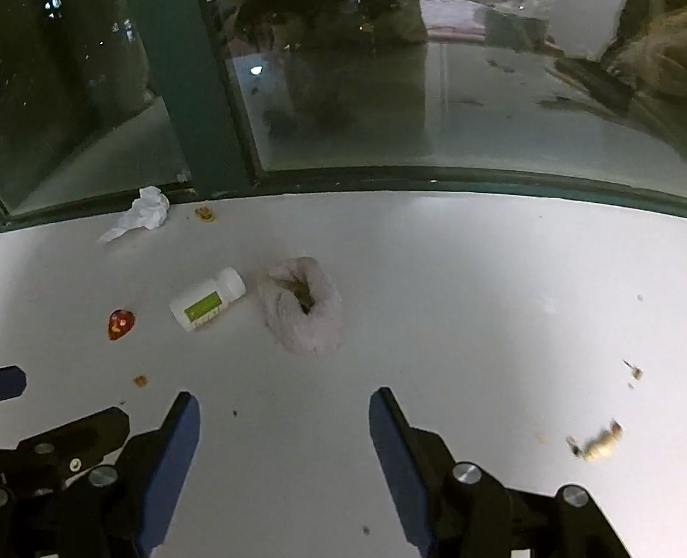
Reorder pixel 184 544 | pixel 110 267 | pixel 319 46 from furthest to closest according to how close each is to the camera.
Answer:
pixel 110 267 → pixel 319 46 → pixel 184 544

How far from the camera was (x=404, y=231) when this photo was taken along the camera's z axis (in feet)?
1.225

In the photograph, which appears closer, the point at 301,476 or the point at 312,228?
the point at 301,476

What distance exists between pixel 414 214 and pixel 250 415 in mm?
252

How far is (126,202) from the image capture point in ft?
1.472

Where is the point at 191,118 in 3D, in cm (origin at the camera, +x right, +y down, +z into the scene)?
(-15.4, -17.3, 36.2)

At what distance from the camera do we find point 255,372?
280 mm

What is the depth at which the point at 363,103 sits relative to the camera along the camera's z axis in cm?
36.8

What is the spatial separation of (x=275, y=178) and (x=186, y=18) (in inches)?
8.22

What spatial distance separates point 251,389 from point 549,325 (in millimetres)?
245

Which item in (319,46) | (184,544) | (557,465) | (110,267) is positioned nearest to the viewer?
(184,544)

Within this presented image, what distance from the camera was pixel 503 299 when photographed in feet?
1.015

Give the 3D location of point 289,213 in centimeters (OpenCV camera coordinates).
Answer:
(-5.7, -7.0, 40.6)

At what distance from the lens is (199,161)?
0.403m

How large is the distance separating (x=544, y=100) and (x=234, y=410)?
41.7cm

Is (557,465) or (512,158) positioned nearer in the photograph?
(557,465)

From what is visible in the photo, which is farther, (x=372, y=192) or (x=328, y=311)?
(x=372, y=192)

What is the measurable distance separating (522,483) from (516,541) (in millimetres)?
180

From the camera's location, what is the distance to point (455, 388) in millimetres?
260

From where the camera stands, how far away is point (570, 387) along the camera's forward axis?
0.249 meters

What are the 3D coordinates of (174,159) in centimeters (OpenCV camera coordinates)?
(-19.9, -14.8, 41.9)

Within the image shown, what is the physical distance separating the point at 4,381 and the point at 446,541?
0.730ft

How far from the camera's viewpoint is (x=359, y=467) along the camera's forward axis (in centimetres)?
22.7
